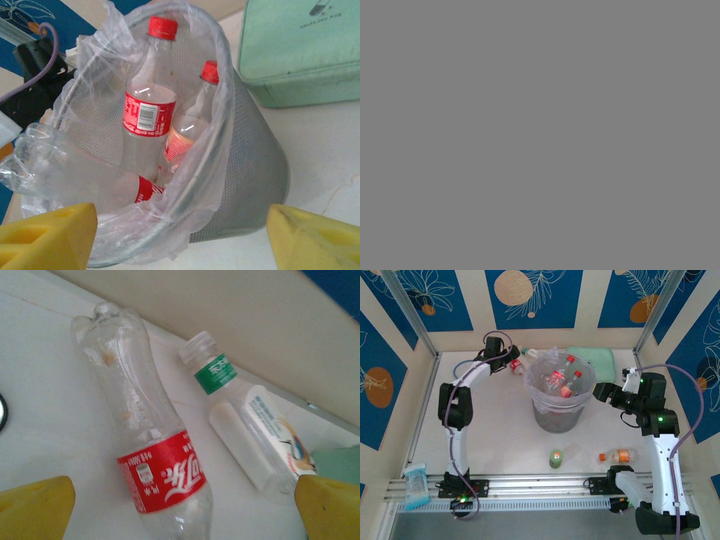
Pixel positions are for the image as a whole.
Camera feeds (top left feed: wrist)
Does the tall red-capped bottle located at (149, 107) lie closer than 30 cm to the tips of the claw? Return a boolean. true
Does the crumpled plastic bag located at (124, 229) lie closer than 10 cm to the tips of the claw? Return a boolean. true
